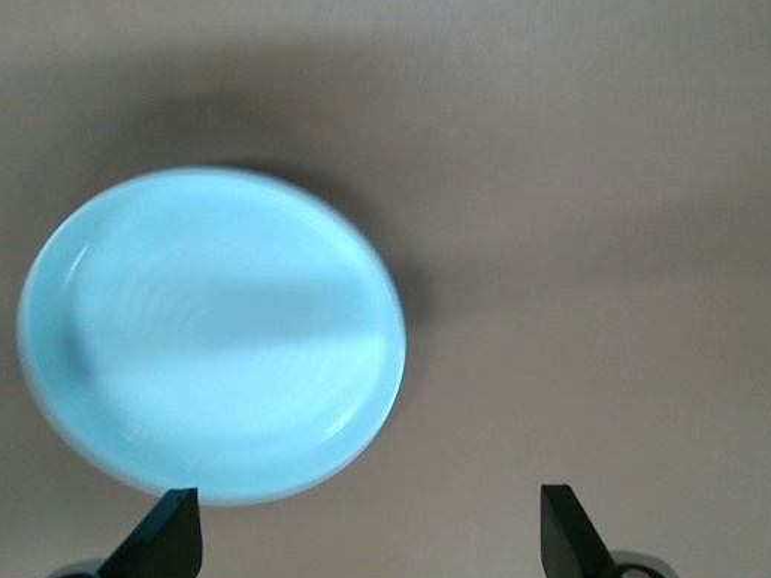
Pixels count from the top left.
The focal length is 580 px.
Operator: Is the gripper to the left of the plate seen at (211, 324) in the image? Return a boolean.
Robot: false
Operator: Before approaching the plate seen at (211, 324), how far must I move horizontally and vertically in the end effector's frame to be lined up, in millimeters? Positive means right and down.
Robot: -89, -24
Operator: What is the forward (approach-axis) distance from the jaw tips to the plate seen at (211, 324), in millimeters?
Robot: 138
